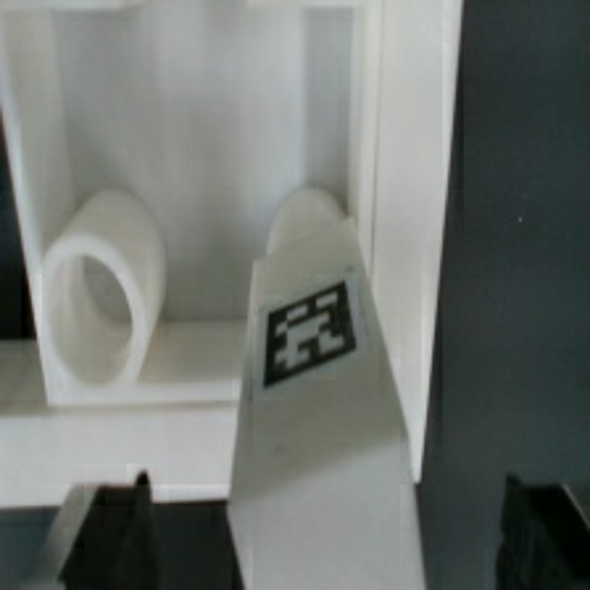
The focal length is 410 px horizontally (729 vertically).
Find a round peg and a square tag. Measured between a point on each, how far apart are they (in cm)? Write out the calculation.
Round peg: at (93, 291), depth ≈ 14.6 cm
Square tag: at (317, 330), depth ≈ 9.3 cm
Offset across the image ≈ 7.6 cm
Depth offset = 14.6 − 9.3 = 5.3 cm
Straight-line distance = √(offset across the image² + depth offset²) = √(7.6² + 5.3²) = 9.3 cm
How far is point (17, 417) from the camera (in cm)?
13.4
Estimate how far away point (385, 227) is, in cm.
12.2
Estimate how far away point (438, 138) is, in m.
0.116
